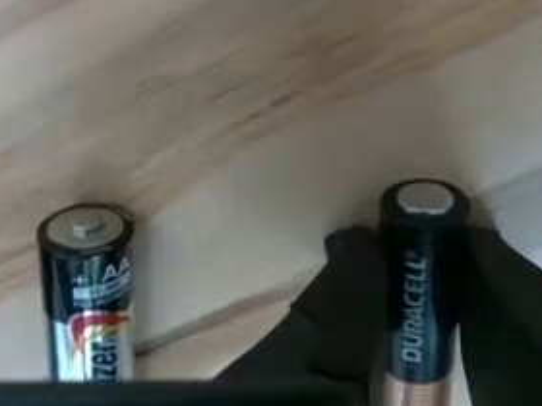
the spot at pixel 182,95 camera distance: 8 cm
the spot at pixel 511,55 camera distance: 7 cm
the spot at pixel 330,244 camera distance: 9 cm
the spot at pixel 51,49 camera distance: 8 cm
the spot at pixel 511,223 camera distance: 9 cm
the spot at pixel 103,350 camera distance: 10 cm
